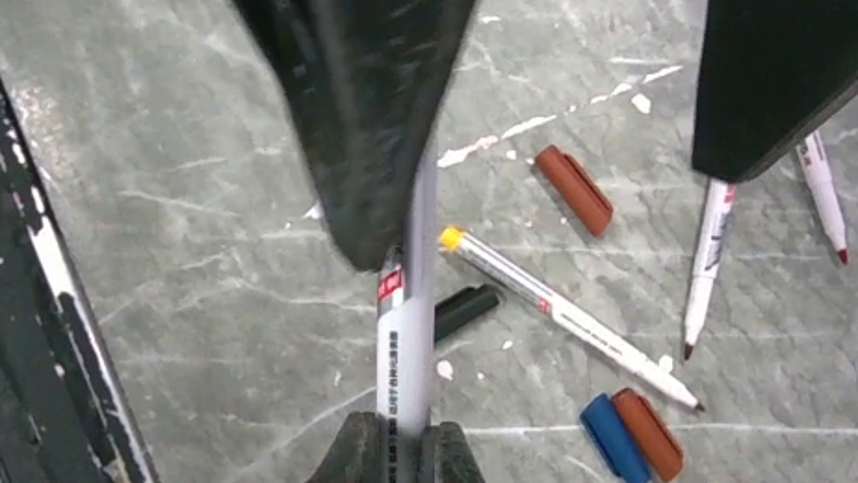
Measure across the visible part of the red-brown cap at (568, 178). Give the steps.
True size ≈ 4.1 cm
Opposite edges: (544, 148), (606, 225)
Size in pixels = √((606 - 544)² + (225 - 148)²) = 99 px
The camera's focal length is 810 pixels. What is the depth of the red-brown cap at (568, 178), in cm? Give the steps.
Distance from the camera = focal length · true size / size in pixels = 810 · 4.1 / 99 = 33.5 cm
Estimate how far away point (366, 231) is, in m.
0.11
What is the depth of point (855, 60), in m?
0.12
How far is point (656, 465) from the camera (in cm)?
33.8
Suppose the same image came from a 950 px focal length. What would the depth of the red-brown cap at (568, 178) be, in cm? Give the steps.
Distance from the camera = focal length · true size / size in pixels = 950 · 4.1 / 99 = 39.3 cm
